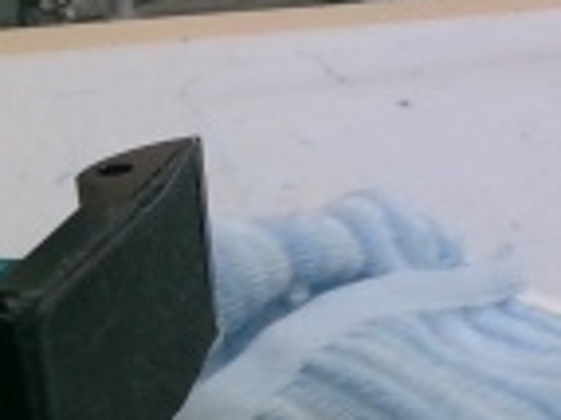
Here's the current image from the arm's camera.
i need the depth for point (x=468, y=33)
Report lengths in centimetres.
46.1 cm.

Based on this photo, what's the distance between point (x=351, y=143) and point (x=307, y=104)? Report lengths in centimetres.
3.9 cm.

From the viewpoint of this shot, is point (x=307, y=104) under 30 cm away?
No.

